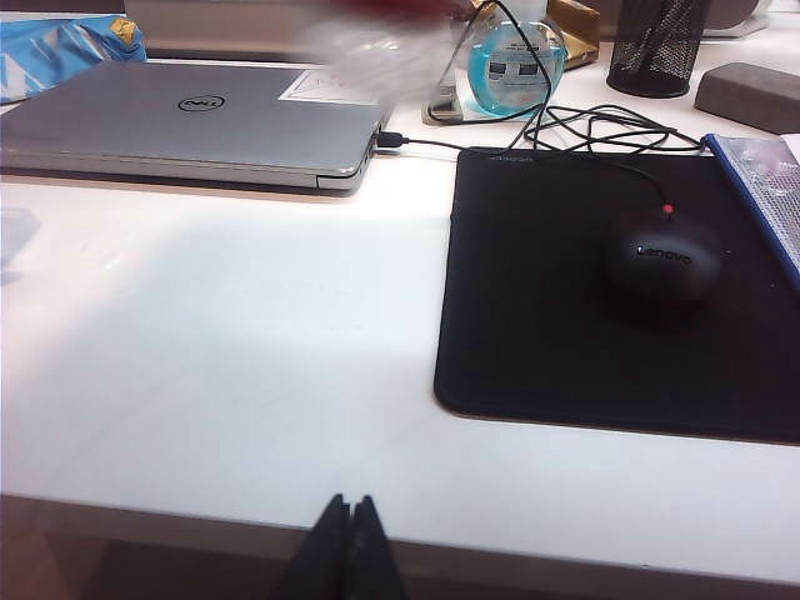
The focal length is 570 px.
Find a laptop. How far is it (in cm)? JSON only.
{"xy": [151, 119], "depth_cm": 47.7}
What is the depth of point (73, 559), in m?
0.238
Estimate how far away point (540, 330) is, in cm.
29.4
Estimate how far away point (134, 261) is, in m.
0.350
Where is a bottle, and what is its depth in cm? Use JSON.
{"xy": [506, 80], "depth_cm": 51.2}
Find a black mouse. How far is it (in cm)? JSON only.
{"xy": [663, 253], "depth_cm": 29.6}
